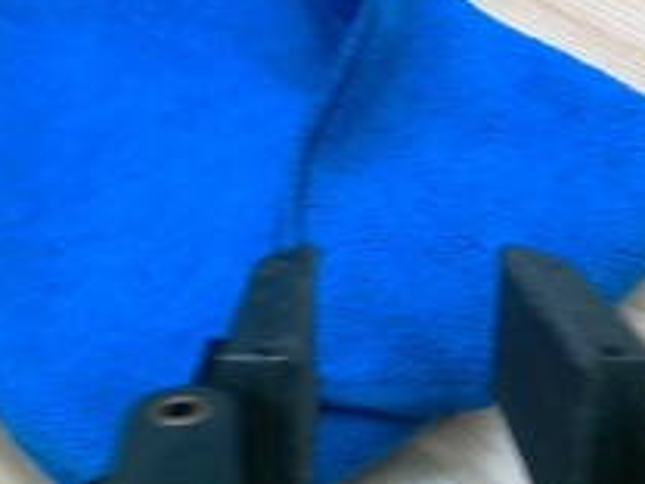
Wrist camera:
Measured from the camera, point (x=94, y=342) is 154 millimetres away.
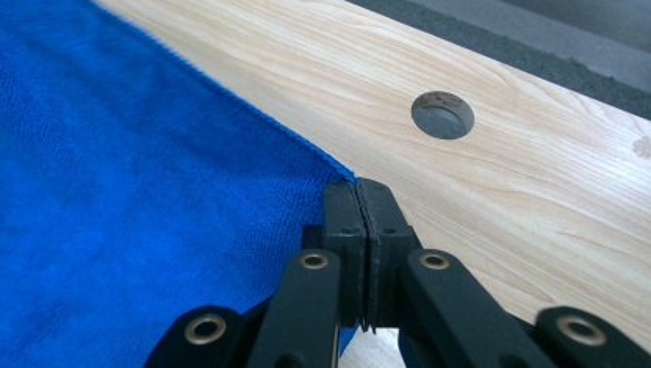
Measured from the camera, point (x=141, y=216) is 209 millimetres away.
